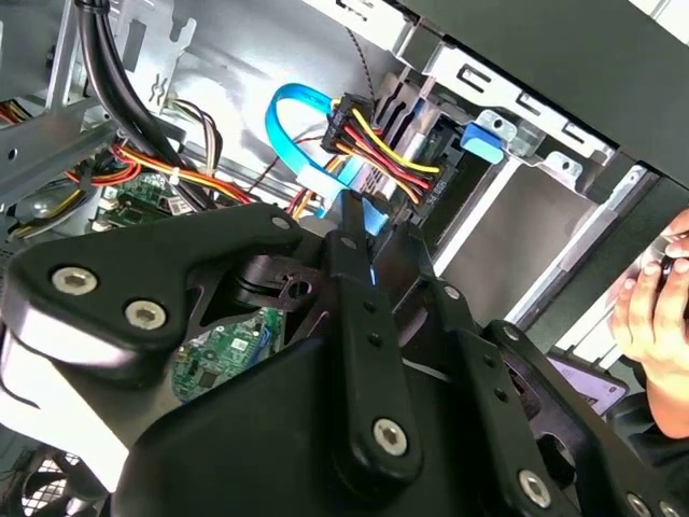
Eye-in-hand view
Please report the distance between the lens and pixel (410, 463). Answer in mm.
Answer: 62 millimetres.
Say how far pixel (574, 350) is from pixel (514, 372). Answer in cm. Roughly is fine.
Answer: 39 centimetres.
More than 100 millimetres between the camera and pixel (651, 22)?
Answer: Yes.
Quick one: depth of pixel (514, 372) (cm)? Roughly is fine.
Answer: 11 centimetres.
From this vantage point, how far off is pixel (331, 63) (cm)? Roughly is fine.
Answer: 29 centimetres.
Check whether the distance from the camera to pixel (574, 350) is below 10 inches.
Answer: No.
